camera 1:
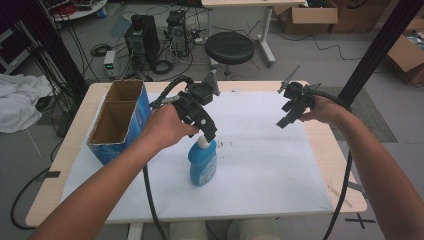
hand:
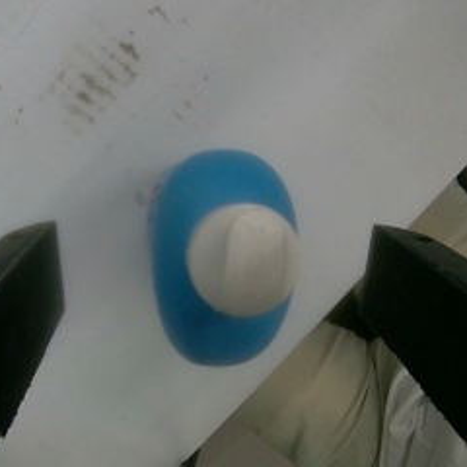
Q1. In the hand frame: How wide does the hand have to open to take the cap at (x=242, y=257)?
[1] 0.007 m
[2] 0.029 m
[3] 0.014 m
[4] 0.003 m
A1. 2

